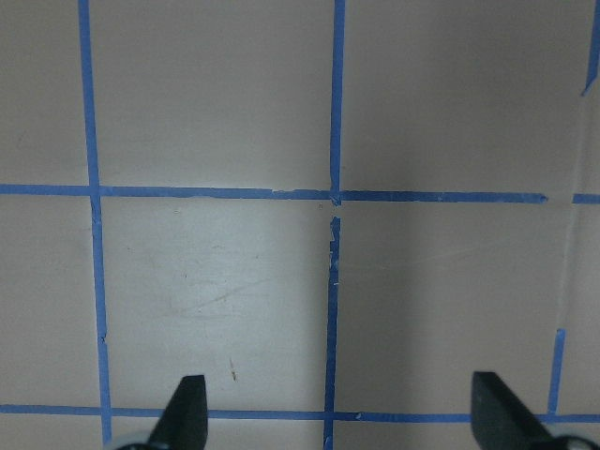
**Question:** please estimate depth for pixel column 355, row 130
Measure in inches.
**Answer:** 16.5 in

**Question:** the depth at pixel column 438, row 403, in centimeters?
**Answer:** 46.5 cm

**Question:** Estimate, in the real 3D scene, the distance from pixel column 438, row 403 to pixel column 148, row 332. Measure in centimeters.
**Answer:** 31.7 cm

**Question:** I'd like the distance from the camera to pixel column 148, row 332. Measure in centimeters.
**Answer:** 45.3 cm

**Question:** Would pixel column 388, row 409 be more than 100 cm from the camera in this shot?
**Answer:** no

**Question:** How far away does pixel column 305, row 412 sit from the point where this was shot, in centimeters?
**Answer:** 46.7 cm

